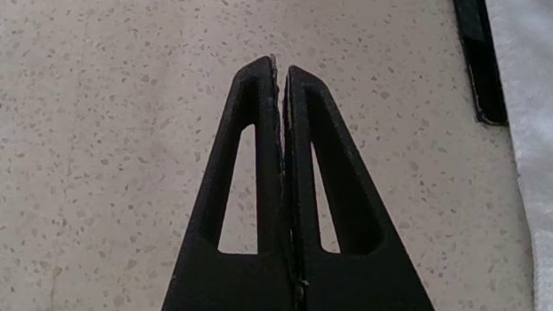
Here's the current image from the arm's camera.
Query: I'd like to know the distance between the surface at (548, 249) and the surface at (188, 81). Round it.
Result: 0.20 meters or so.
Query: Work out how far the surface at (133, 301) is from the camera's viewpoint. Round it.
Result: That's 0.27 meters.
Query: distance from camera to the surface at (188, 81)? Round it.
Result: Its depth is about 0.31 meters.
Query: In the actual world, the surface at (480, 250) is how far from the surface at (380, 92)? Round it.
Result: Approximately 0.09 meters.
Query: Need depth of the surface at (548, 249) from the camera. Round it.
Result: Roughly 0.29 meters.
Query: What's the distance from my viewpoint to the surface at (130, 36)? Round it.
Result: The depth is 0.32 meters.
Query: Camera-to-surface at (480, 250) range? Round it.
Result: I'd estimate 0.29 meters.
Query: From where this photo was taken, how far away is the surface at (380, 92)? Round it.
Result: It's about 0.32 meters away.
